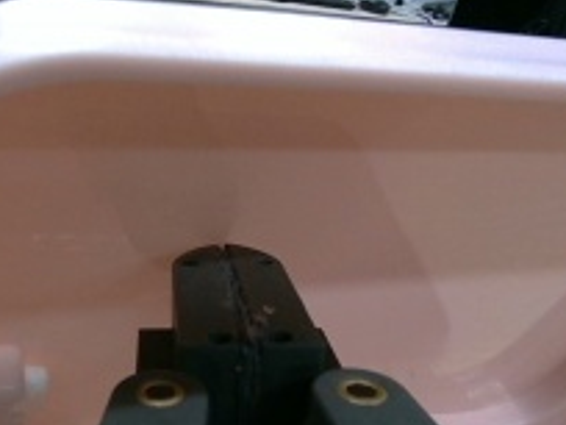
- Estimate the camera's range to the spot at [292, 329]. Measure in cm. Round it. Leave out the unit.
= 9
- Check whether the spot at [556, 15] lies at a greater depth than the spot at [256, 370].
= yes
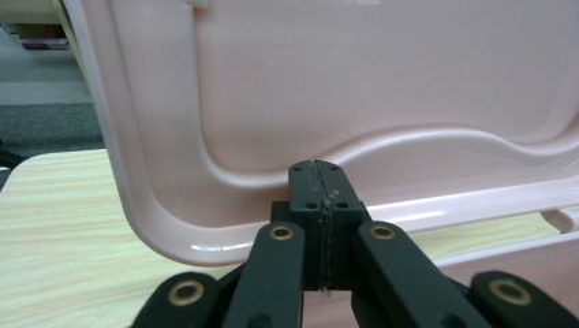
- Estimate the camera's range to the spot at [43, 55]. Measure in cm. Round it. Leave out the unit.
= 157
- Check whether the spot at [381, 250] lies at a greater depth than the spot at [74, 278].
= no
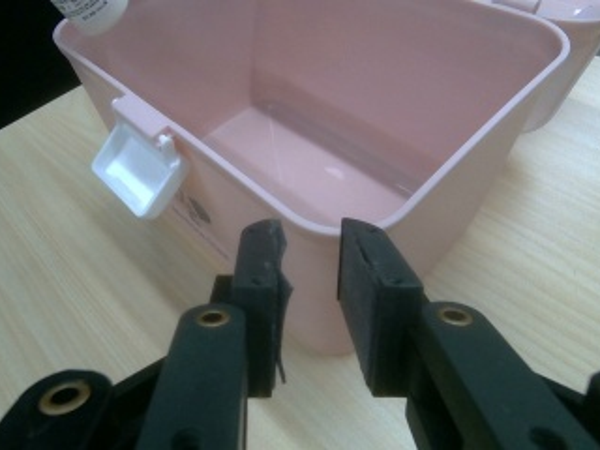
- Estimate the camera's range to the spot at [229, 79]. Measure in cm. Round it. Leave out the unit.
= 33
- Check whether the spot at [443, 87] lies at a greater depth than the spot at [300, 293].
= yes
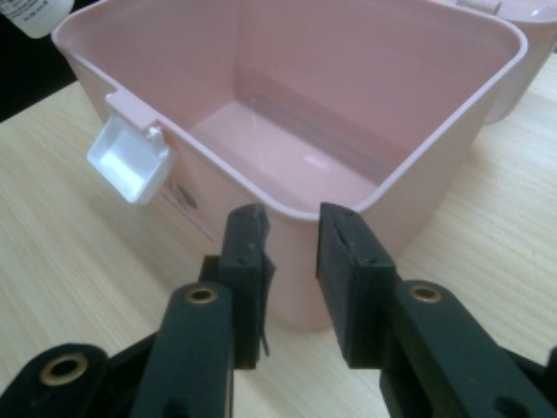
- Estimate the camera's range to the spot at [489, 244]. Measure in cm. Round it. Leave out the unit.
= 26
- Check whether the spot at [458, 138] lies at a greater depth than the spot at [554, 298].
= no
